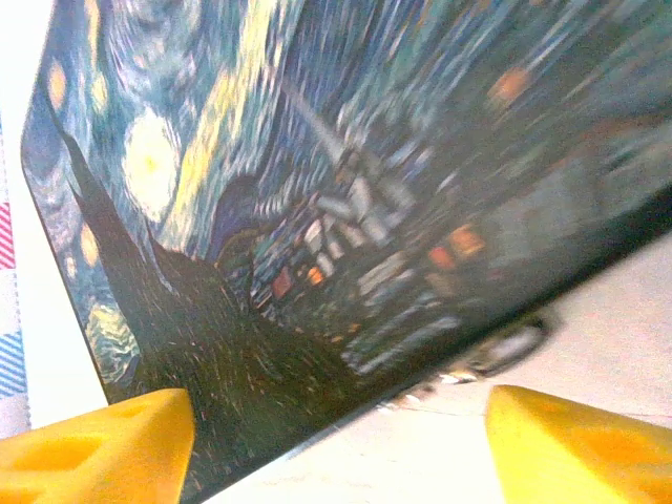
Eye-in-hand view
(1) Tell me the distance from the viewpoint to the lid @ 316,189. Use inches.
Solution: I'd say 3.1in.
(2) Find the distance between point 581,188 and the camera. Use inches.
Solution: Estimated at 2.1in.
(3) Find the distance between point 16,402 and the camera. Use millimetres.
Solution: Its depth is about 563mm.
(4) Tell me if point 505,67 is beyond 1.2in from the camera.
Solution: Yes.
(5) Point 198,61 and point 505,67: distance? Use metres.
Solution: 0.073m or so.
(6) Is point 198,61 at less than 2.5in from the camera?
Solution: No.
